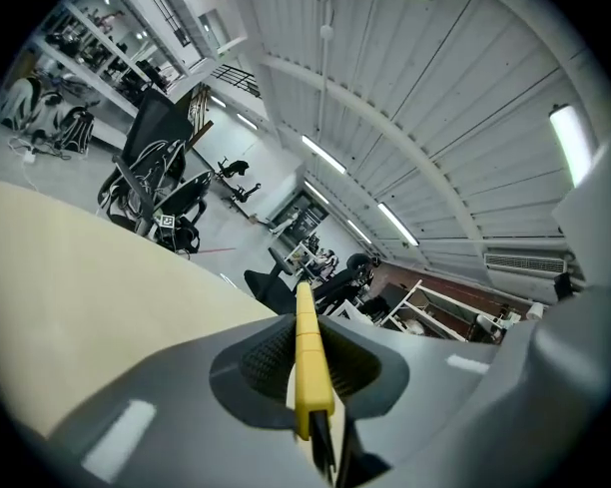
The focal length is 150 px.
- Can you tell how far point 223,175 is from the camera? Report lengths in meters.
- 4.41 metres
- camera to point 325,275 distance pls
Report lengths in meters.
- 4.36 metres
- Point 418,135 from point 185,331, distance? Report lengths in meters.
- 2.54 metres
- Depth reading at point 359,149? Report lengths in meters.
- 2.55 metres
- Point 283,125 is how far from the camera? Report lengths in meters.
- 3.58 metres
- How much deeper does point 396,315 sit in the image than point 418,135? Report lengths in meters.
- 1.23 metres
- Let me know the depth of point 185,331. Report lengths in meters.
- 0.16 metres
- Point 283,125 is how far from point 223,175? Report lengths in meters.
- 2.51 metres
